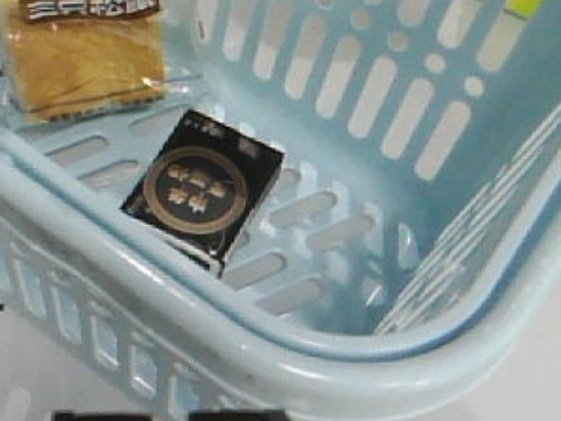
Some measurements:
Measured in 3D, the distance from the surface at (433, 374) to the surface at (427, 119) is 22.1 cm.
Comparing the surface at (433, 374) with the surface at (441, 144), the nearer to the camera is the surface at (433, 374).
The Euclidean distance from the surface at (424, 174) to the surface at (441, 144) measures 2.3 cm.
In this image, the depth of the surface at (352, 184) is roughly 47.8 cm.
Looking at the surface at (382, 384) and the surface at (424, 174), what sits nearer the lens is the surface at (382, 384).
